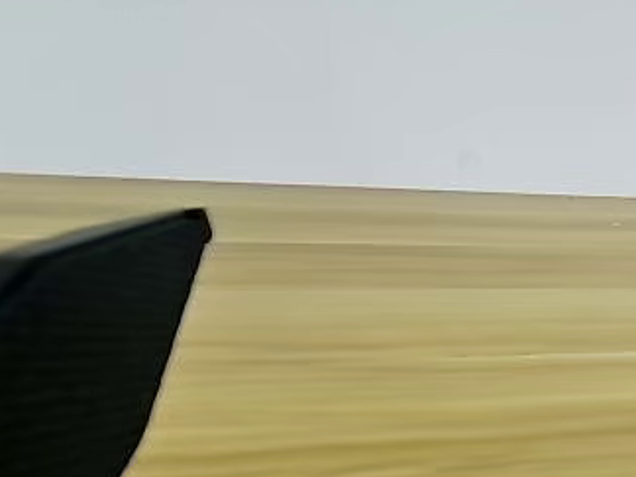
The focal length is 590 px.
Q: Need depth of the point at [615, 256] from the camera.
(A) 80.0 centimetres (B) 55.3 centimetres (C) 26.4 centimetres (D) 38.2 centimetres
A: (B)
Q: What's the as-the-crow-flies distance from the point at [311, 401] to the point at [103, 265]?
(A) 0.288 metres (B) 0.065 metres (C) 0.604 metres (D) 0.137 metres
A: (A)
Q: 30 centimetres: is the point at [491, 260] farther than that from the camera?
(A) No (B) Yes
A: (B)
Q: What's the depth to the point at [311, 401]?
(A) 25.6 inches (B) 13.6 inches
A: (B)
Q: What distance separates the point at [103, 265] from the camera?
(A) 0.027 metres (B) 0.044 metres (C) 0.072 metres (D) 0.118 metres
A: (C)
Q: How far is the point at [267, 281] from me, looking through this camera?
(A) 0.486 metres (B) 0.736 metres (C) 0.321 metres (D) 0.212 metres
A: (A)
